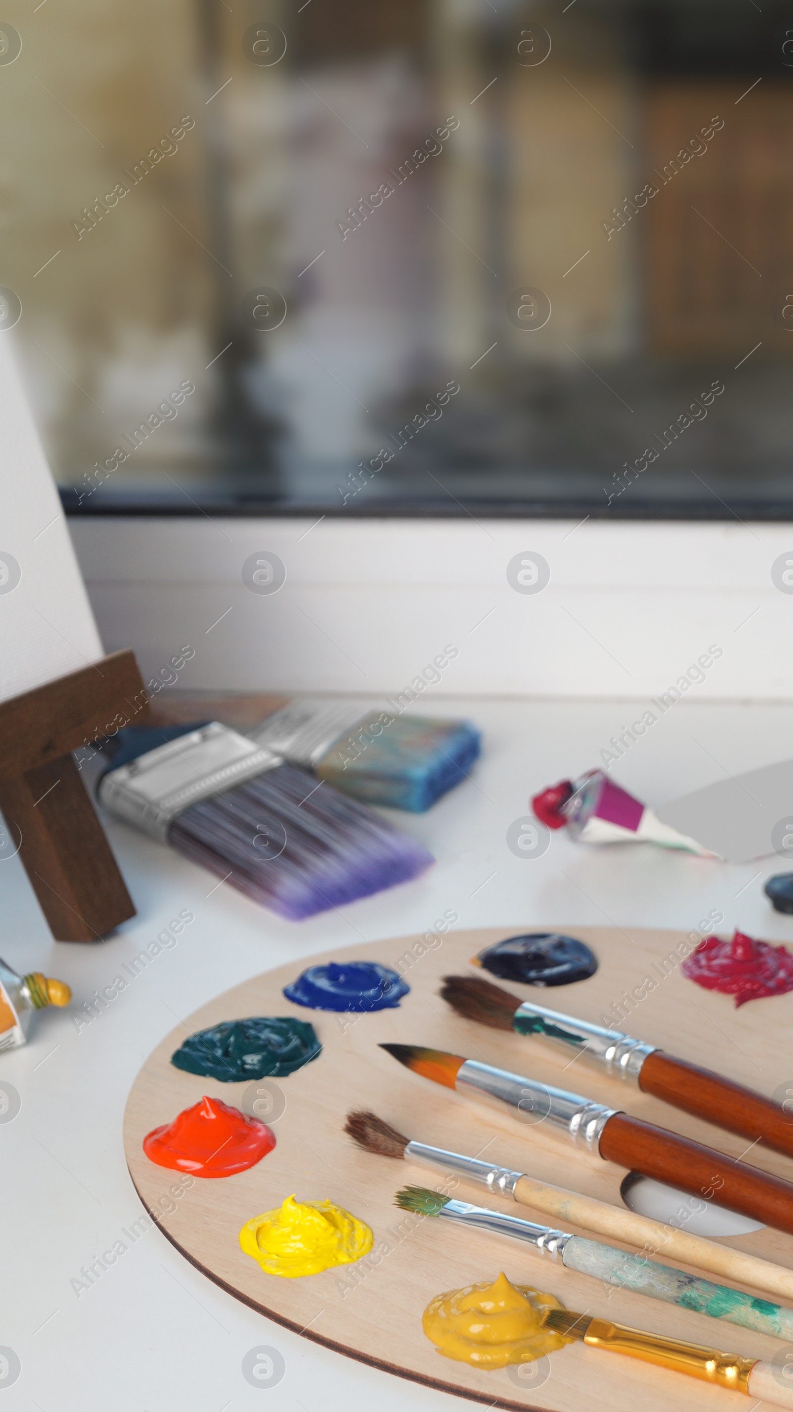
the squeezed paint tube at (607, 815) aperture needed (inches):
0.7
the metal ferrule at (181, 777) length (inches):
2.0
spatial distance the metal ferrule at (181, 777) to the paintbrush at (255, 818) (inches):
1.3
